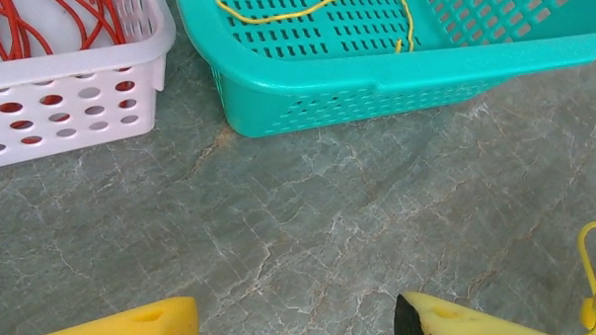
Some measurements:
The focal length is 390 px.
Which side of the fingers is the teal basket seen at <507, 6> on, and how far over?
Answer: 0.152 metres to the right.
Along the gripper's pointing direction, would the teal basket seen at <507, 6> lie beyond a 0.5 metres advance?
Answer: No.
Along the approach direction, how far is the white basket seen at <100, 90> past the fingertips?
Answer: ~0.095 metres.
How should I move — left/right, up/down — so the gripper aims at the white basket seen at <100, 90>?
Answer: 0.084 metres to the left; 0.031 metres up.
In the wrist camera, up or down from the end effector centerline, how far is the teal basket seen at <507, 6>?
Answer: 0.058 metres up.
